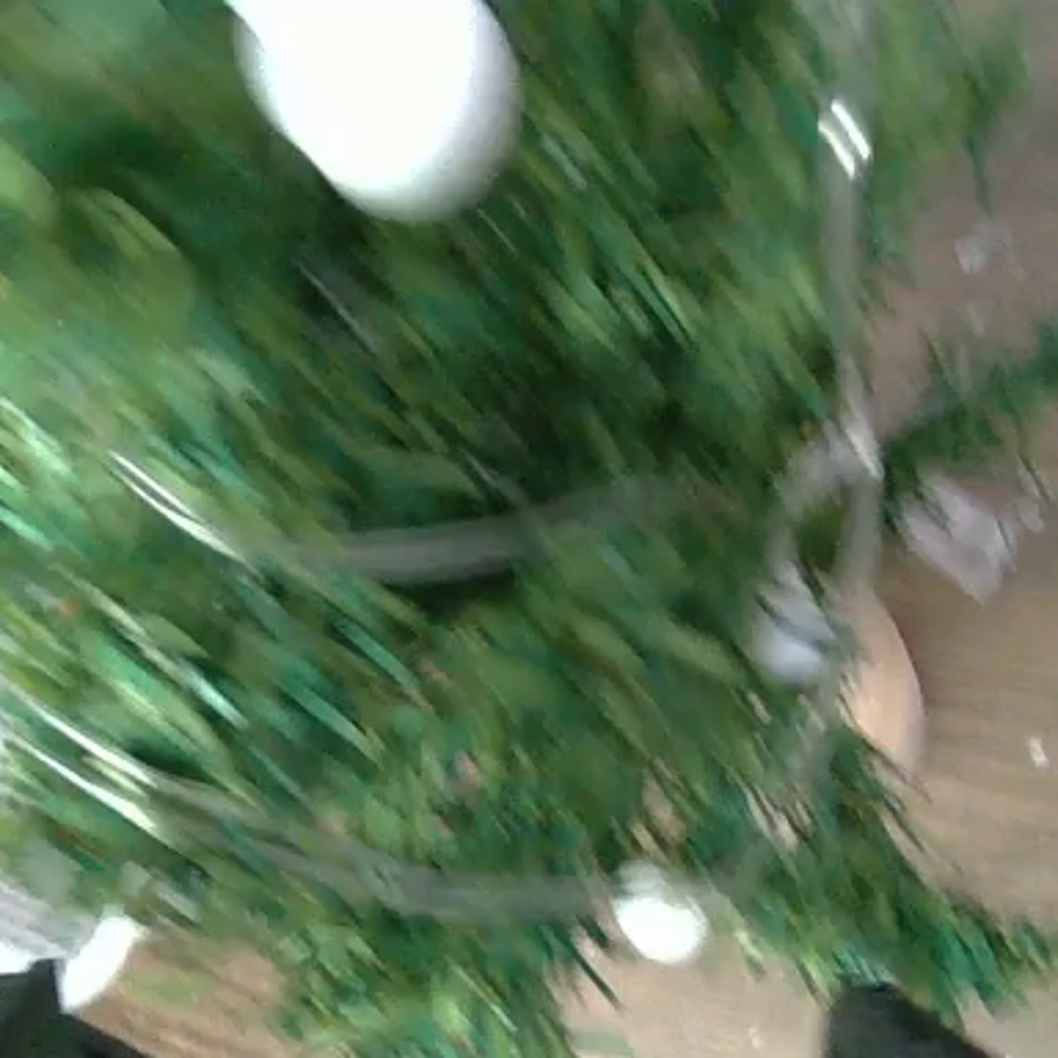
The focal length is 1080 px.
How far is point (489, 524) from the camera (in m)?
0.137
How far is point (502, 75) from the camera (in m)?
0.073
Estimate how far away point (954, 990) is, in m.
0.175
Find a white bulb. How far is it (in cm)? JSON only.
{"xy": [395, 95], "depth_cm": 7.0}
